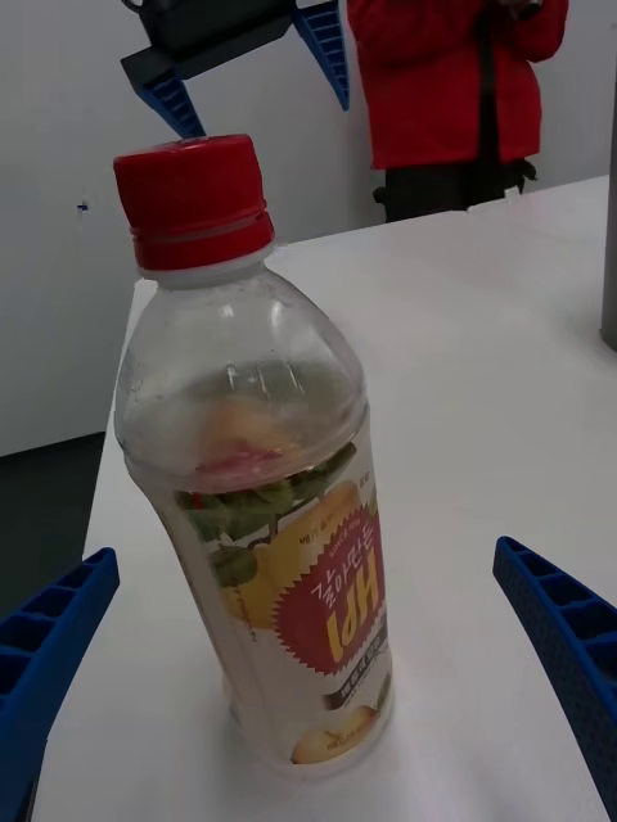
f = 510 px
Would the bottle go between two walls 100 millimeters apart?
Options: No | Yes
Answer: Yes
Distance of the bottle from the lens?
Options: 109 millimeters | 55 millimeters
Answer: 109 millimeters
